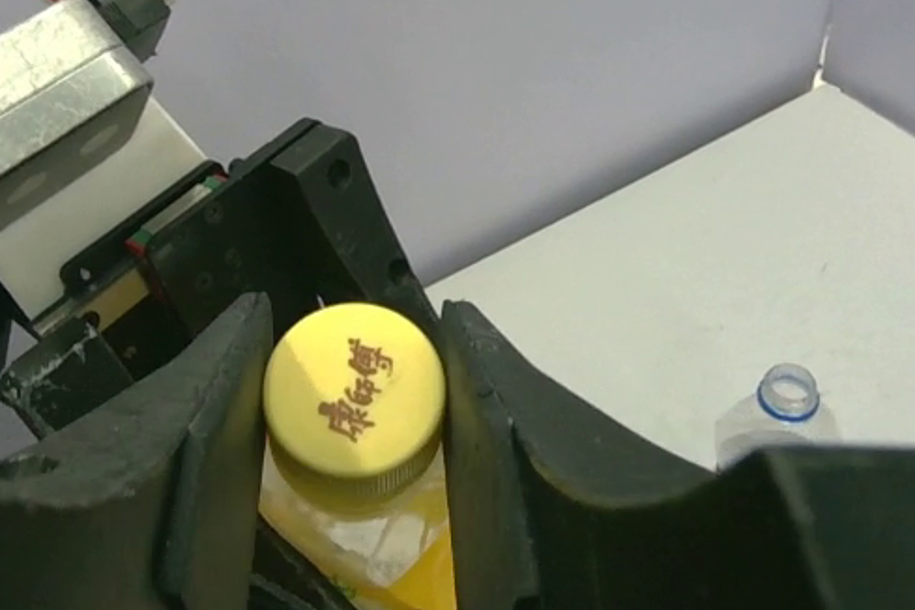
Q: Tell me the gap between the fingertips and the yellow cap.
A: 1.0 inches.
